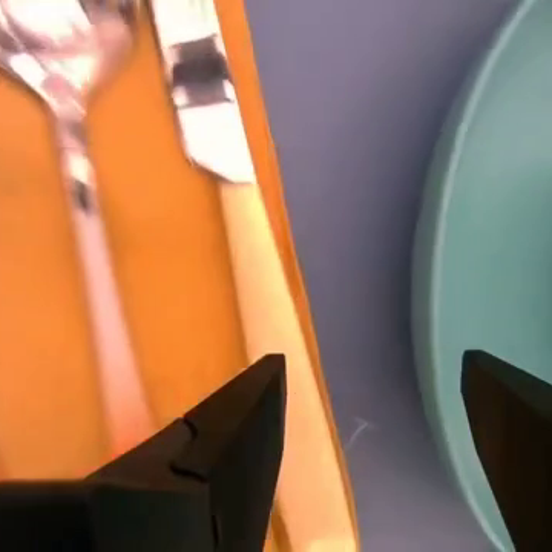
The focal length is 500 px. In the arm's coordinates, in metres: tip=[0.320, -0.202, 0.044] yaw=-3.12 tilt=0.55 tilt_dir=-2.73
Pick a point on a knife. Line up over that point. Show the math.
Knife: at (312, 489)
Where the gripper would land: (293, 330)
Offset right in the picture ≈ 0.002 m
Offset up in the picture ≈ -0.048 m
Picture right, in the arm's axes = (cos(yaw), sin(yaw)) = (cos(-3.12), sin(-3.12)) = (-1.000, -0.022)
Picture up, in the arm's axes = (-sin(yaw), cos(yaw)) = (0.022, -1.000)
Move = offset right × picture right + offset up × picture up = 0.002 × (-1.000, -0.022) + (-0.048) × (0.022, -1.000) = (-0.003, 0.048) m
Goal = tip + move = (0.320, -0.202) + (-0.003, 0.048) = (0.317, -0.154) m
Length of the move = √((-0.003)² + 0.048²) = 0.048 m
Lined up already (within 0.02 m)? 0.048 ≥ 0.02, so no
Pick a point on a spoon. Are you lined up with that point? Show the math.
Spoon: at (55, 40)
Where the gripper would land: (293, 330)
Offset right in the picture ≈ -0.055 m
Offset up in the picture ≈ 0.076 m
Picture right, in the arm's axes = (cos(yaw), sin(yaw)) = (cos(-3.12), sin(-3.12)) = (-1.000, -0.022)
Picture up, in the arm's axes = (-sin(yaw), cos(yaw)) = (0.022, -1.000)
Move = offset right × picture right + offset up × picture up = -0.055 × (-1.000, -0.022) + 0.076 × (0.022, -1.000) = (0.057, -0.075) m
Goal = tip + move = (0.320, -0.202) + (0.057, -0.075) = (0.377, -0.277) m
Length of the move = √(0.057² + (-0.075)²) = 0.094 m
Lined up (within 0.02 m)? 0.094 ≥ 0.02, so no
